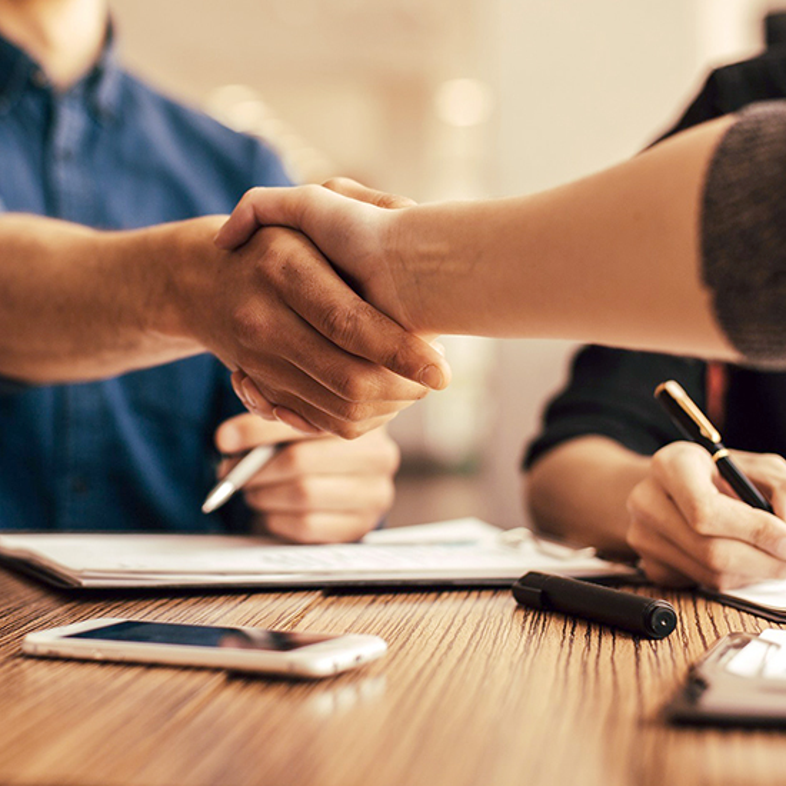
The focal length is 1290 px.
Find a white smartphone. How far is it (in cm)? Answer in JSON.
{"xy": [206, 646], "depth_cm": 50.4}
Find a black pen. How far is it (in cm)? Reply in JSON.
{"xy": [725, 463], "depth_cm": 66.6}
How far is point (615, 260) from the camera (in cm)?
48.6
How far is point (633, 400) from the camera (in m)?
0.982
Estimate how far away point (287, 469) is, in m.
0.809
